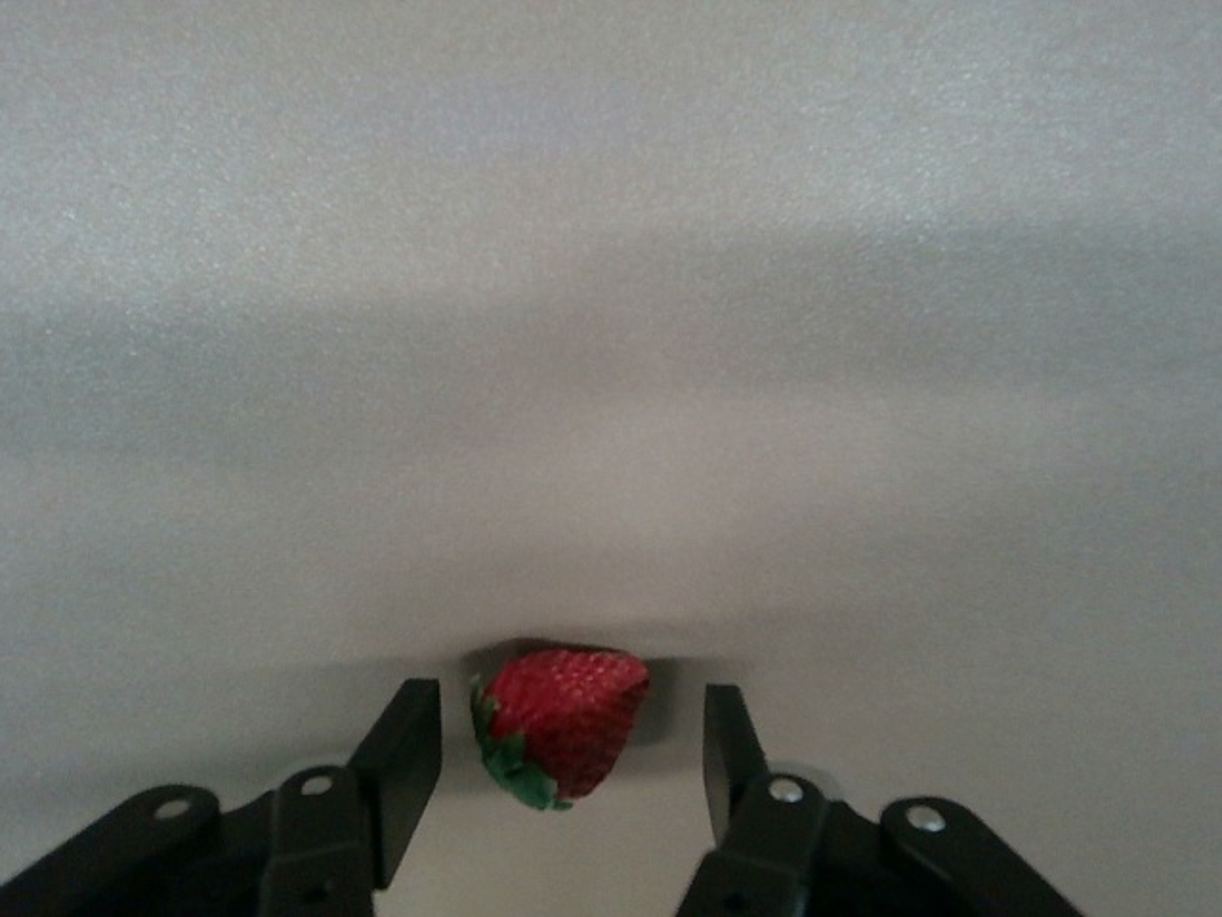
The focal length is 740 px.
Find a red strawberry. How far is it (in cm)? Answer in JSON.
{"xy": [554, 717], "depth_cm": 14.1}
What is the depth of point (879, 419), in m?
0.150
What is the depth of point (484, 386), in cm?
14.6
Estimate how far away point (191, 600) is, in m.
0.156
